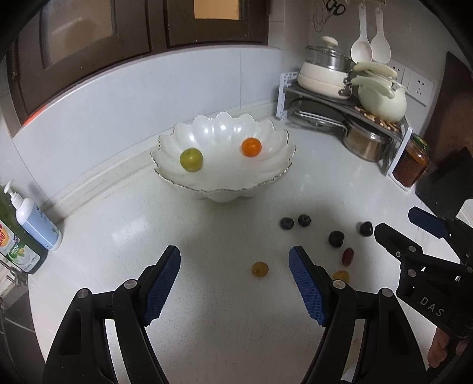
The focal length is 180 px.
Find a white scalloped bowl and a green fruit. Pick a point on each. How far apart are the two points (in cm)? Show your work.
White scalloped bowl: pixel (229, 175), depth ≈ 36.8 cm
Green fruit: pixel (191, 159), depth ≈ 34.6 cm
Difference in the image plane ≈ 8.0 cm
Depth difference = 36.8 - 34.6 = 2.2 cm
Straight-line distance = √(difference in the image plane² + depth difference²) = √(8.0² + 2.2²) = 8.3 cm
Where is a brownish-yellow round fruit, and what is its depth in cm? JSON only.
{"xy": [260, 268], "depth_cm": 23.0}
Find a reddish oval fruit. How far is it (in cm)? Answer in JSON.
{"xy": [348, 253], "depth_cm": 23.8}
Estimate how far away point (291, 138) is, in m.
0.484
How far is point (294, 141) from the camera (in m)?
0.469
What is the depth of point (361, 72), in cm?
30.4
